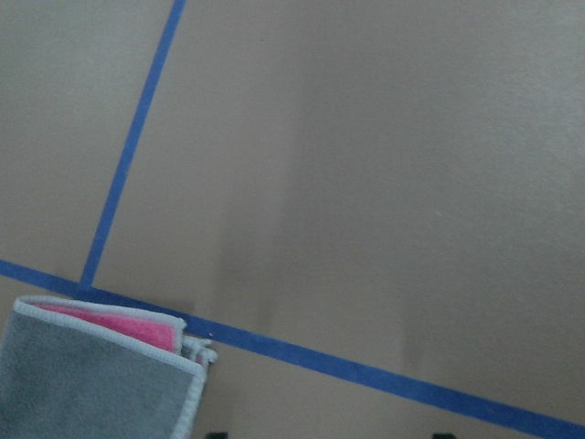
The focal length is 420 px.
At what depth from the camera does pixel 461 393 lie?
7.84 inches

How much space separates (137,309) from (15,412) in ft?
0.306

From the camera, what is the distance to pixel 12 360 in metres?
0.244

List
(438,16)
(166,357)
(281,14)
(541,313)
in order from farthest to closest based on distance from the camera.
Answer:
1. (281,14)
2. (438,16)
3. (166,357)
4. (541,313)

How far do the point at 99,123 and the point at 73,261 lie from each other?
0.099 m

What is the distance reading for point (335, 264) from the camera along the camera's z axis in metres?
0.230

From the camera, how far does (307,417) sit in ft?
0.708

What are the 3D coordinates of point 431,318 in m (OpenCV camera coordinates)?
(0.069, 0.050, 0.210)

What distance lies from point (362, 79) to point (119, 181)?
17.2cm

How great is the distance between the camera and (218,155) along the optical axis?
0.877 ft

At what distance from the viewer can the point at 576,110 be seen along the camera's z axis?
0.214m

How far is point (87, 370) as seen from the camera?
23.8 centimetres

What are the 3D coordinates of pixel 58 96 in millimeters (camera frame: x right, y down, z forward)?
(-177, -92, 318)

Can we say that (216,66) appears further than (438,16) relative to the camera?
Yes

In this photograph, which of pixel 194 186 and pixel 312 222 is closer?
pixel 312 222

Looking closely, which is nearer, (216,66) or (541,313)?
(541,313)

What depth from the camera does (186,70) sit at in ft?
0.952

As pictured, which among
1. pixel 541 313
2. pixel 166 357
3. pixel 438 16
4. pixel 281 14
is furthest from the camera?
pixel 281 14

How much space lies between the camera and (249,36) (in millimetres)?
282

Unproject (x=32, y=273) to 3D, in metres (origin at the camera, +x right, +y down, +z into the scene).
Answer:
(-0.177, 0.038, 0.286)

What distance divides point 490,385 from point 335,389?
0.242 feet

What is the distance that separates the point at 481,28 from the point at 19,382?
334 millimetres

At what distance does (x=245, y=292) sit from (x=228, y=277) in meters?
0.014
